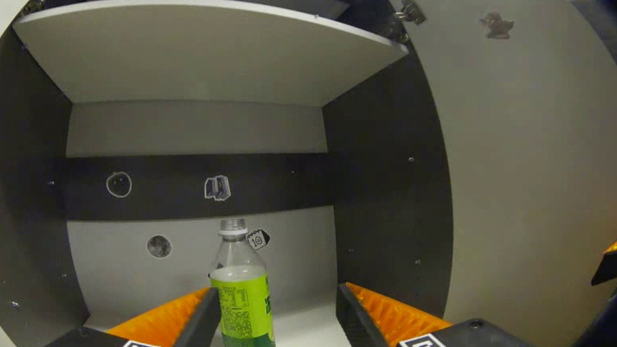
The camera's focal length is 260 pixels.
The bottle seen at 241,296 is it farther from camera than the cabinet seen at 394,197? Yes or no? no
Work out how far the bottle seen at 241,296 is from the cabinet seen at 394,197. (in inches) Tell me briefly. approx 10.5 inches
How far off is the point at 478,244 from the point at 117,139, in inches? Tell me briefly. Around 21.2 inches.
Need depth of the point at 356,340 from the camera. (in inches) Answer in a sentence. The point at 356,340 sits about 4.0 inches away.
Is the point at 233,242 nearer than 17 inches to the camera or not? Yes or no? yes
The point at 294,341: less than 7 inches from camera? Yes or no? no
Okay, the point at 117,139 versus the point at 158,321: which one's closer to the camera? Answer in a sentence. That's the point at 158,321.
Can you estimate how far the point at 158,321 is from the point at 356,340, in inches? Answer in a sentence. My estimate is 4.0 inches.
